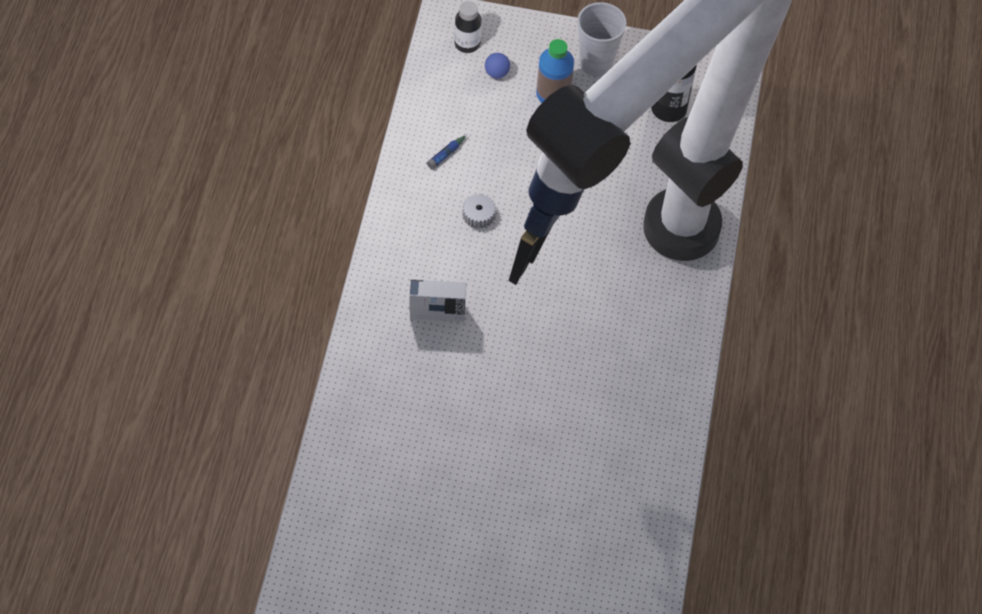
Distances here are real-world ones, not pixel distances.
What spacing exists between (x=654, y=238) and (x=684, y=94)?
0.256 meters

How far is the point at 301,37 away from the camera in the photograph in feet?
12.503

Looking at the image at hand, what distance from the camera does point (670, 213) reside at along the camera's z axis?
109.76 inches

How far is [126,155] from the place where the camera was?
364.8 centimetres

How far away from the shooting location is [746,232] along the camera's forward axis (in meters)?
3.609

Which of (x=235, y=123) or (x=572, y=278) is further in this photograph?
(x=235, y=123)

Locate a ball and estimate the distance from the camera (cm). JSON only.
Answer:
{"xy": [497, 65], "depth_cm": 296.6}

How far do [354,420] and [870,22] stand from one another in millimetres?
1752

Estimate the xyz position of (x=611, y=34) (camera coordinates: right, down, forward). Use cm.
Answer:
(19.9, -44.7, 299.1)

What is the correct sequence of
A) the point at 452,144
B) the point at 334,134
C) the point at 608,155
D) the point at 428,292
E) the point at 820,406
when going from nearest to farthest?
the point at 608,155 < the point at 428,292 < the point at 452,144 < the point at 820,406 < the point at 334,134

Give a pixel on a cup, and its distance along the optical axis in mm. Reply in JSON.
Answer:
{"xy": [599, 37], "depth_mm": 3009}

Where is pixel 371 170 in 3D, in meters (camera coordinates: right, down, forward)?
(-0.240, -0.275, 3.651)

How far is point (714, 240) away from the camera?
282.2 centimetres

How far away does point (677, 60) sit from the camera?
7.618 ft

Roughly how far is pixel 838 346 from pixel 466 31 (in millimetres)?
1019

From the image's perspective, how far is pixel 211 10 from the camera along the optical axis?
3838 millimetres

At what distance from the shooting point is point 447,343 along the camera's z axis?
9.025ft

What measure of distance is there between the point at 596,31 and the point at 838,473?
963 mm

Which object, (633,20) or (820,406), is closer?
(820,406)
